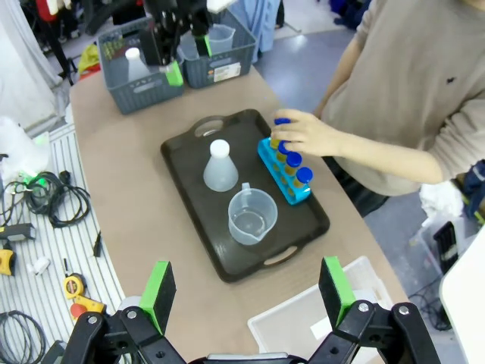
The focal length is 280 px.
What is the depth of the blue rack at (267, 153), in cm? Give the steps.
Real size ~ 18.0 cm
Edge pixels: (257, 145), (303, 200)
Size in pixels = sqrt((303 - 257)**2 + (200 - 145)**2) = 72 px
Distance = focal length * real size / size in pixels = 280 * 18.0 / 72 = 70.0 cm
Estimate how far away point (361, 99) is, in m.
0.606
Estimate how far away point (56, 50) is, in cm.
162.6
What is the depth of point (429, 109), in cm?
45.6
